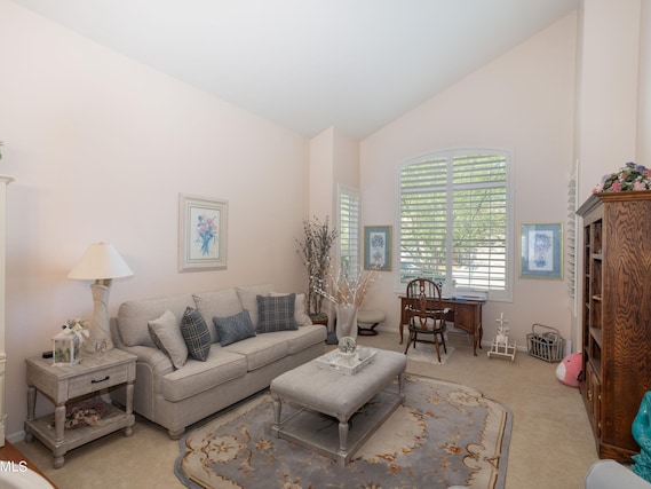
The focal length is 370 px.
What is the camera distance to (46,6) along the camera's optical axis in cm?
266

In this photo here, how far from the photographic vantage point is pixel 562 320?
500 cm

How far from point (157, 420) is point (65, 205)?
71.8 inches

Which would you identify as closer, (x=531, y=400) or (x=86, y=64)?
(x=86, y=64)

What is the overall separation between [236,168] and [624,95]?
13.7 feet

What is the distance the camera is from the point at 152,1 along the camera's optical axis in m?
2.86

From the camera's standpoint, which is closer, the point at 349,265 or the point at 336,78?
the point at 336,78

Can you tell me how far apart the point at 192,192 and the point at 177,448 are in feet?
8.02

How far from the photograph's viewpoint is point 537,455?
2.64 m

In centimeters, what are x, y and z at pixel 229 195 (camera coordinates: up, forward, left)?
(59, 442, 116)

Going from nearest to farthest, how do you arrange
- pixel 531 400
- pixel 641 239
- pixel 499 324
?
pixel 641 239, pixel 531 400, pixel 499 324

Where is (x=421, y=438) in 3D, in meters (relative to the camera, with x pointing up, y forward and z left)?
(-1.43, 2.80, -0.71)

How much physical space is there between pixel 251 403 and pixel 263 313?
3.32ft

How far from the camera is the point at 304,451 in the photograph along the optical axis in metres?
2.59

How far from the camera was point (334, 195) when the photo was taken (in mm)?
5646

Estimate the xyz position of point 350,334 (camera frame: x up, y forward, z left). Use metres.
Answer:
(-0.86, 3.58, -0.24)

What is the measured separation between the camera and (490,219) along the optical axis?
17.8 feet

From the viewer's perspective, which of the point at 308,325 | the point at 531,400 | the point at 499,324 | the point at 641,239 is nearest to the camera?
the point at 641,239

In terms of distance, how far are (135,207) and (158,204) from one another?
245mm

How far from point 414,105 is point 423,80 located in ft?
2.05

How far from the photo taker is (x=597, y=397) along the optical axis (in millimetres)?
2820

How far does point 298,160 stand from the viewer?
220 inches
